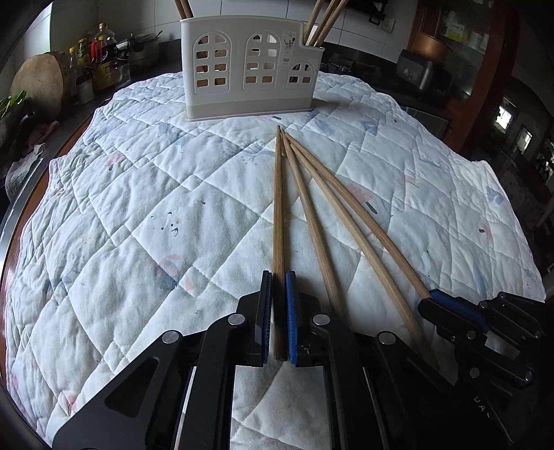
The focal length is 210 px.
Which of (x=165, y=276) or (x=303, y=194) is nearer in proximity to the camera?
(x=165, y=276)

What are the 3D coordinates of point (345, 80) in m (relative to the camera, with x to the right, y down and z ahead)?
(0.191, -0.416, 0.496)

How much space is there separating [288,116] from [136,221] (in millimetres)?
231

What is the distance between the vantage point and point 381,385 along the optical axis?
0.050m

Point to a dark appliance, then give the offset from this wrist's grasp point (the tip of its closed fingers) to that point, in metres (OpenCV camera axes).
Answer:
(422,73), offset (0.701, -0.774, 0.538)

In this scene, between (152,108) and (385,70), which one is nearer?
(152,108)

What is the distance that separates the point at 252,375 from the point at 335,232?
111mm

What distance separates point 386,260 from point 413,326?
54 mm

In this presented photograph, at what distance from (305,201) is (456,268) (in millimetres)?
157

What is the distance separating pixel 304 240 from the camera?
147 millimetres

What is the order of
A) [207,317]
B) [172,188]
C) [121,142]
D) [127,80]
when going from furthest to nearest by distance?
[127,80] > [121,142] > [172,188] > [207,317]

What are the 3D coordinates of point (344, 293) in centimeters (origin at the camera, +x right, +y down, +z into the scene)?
(4.1, 4.4, 12.6)

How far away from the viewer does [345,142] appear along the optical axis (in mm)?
246

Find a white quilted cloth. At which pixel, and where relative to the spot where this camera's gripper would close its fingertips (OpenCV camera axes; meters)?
[145, 215], offset (-0.105, -0.042, 0.014)

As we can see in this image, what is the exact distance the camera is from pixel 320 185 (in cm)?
18.2

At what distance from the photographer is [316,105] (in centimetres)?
31.7

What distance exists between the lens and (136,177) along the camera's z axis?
0.169 meters

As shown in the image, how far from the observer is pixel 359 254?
144 millimetres

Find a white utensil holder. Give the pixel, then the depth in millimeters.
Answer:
(249,69), 211 millimeters

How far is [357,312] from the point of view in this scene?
4.65 inches
